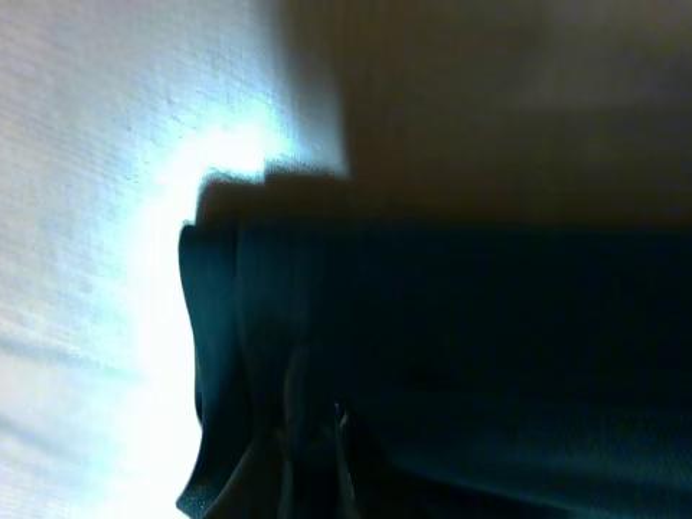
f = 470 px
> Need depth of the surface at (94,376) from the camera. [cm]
17.8 centimeters.
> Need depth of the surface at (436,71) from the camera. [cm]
12.9 centimeters.
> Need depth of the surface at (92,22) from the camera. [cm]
11.9 centimeters.
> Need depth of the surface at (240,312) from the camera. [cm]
15.3 centimeters.
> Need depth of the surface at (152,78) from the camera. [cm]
12.6 centimeters.
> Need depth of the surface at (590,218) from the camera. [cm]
14.5 centimeters.
